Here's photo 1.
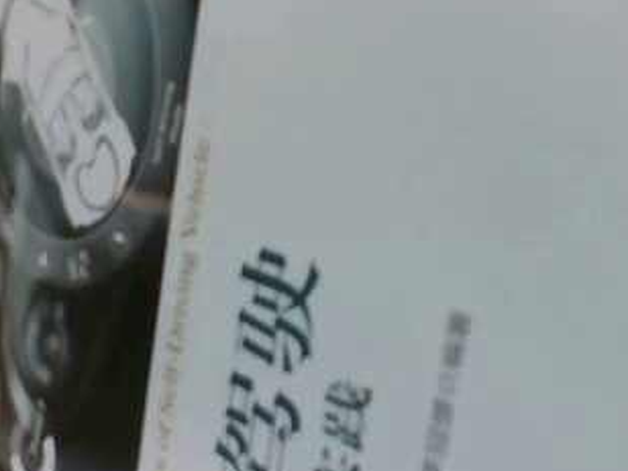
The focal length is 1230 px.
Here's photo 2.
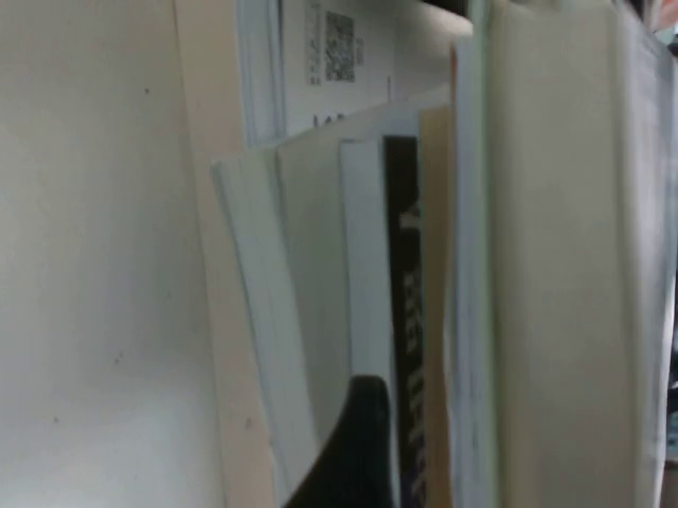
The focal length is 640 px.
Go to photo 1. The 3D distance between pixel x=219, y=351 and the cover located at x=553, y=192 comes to 0.06 m.
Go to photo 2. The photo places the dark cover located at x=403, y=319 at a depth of 0.20 m.
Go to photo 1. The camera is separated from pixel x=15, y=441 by 0.20 m.
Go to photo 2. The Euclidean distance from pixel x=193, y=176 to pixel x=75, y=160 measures 0.05 m.
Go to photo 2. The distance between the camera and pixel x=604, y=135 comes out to 0.13 m.
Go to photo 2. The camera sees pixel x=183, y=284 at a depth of 0.22 m.
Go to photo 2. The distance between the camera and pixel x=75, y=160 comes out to 0.19 m.
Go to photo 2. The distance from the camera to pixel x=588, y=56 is 0.13 m.
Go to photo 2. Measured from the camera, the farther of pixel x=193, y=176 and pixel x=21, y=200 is pixel x=193, y=176.
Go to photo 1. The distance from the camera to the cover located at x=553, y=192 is 0.12 m.
